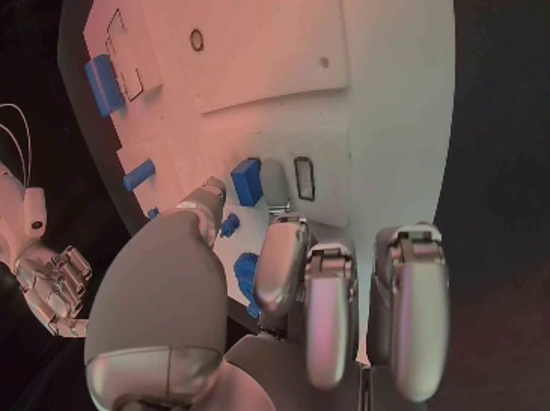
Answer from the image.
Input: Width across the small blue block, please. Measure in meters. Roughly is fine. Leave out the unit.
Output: 0.02
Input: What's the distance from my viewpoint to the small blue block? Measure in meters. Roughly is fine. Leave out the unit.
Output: 0.13
